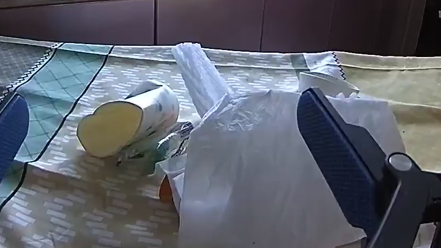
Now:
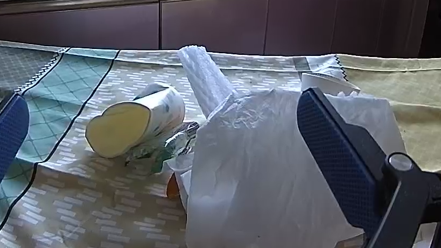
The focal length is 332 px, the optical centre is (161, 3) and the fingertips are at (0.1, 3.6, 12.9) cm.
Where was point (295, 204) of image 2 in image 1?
[291, 209]
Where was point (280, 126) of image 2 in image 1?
[277, 128]
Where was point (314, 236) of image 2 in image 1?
[310, 242]
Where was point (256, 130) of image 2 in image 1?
[251, 133]
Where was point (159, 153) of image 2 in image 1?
[152, 154]
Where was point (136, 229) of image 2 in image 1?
[127, 232]
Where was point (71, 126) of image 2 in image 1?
[62, 124]
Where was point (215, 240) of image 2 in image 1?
[208, 245]
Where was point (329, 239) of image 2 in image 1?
[325, 245]
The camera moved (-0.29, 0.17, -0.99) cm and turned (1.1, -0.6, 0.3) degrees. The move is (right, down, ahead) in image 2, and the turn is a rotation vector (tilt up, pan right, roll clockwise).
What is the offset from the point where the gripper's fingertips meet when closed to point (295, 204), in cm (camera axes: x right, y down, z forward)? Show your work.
In image 1: (291, 209)
Lens distortion: too large to triangulate
Depth by eye ≈ 16.6 cm
Right of the camera ≈ 8.4 cm
Down from the camera ≈ 12.5 cm
From the fingertips = (right, down, depth) - fingertips = (8.4, 12.5, 16.6) - (0.1, 3.6, 12.9) = (8.3, 8.9, 3.7) cm
Between the fingers? no
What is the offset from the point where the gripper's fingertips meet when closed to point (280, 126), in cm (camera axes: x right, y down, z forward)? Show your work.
In image 1: (277, 128)
Lens distortion: too large to triangulate
Depth by eye ≈ 20.0 cm
Right of the camera ≈ 8.0 cm
Down from the camera ≈ 8.2 cm
From the fingertips = (right, down, depth) - fingertips = (8.0, 8.2, 20.0) - (0.1, 3.6, 12.9) = (7.9, 4.6, 7.1) cm
Between the fingers? no
